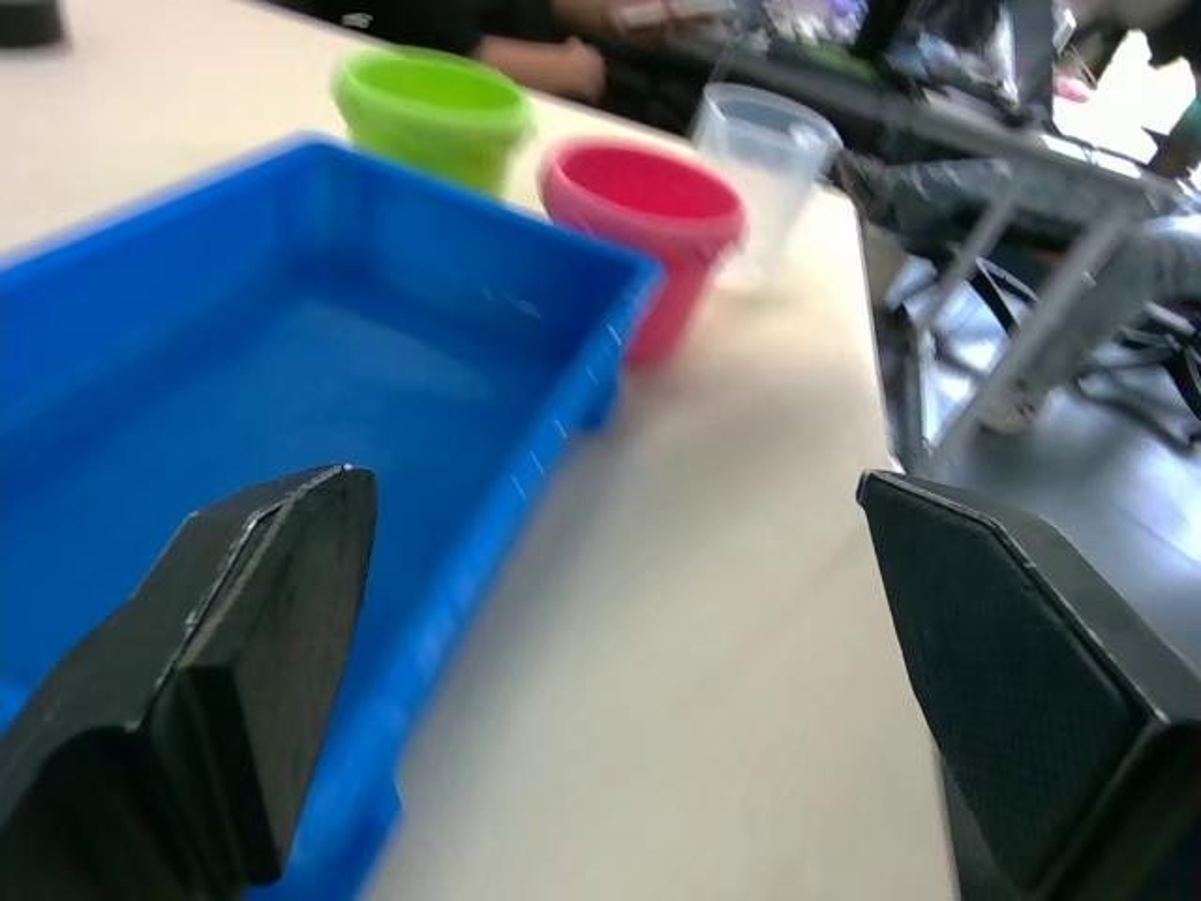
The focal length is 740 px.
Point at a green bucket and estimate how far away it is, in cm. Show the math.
Position in the image: (395, 107)
Edge pixels: (337, 75), (519, 142)
Size in pixels = √((519 − 337)² + (142 − 75)²) = 194 px
Real size ≈ 9.7 cm
Distance from the camera = focal length × real size / size in pixels = 740 × 9.7 / 194 = 37.0 cm
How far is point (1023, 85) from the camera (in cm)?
107.5
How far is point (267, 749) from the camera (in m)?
0.064
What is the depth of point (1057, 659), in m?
0.063
